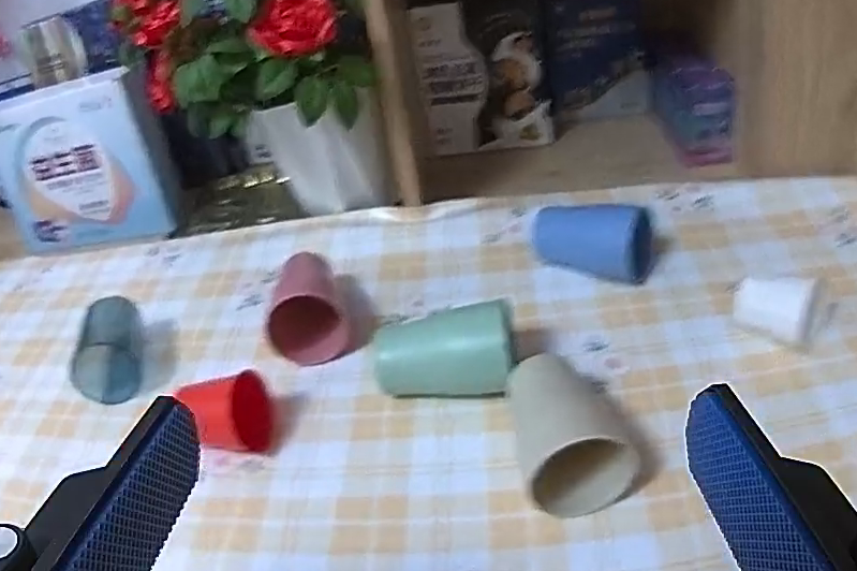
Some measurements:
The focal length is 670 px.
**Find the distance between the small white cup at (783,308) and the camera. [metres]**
Estimated at 0.474 m.

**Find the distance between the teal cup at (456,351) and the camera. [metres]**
Estimated at 0.484 m.

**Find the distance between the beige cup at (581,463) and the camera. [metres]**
Estimated at 0.423 m.

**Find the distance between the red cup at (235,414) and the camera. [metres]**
Estimated at 0.475 m.

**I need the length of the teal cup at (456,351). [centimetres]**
About 10.7 cm.

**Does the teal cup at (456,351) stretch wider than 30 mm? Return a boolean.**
true

